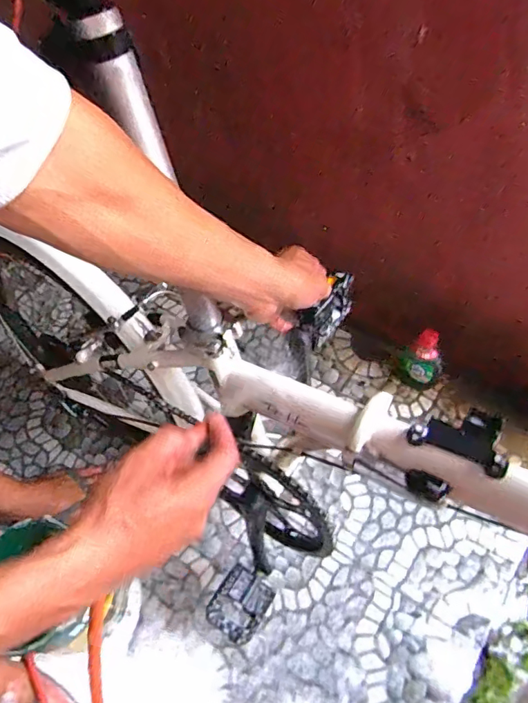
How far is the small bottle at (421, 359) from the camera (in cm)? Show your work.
Edge pixels: (423, 330), (423, 390)
Real size ≈ 11.2 cm
Size in the image = 390 - 330 = 60 px
Focal length ≈ 490 px
Distance from the camera = focal length * real size / size in the image = 490 * 11.2 / 60 = 91.5 cm
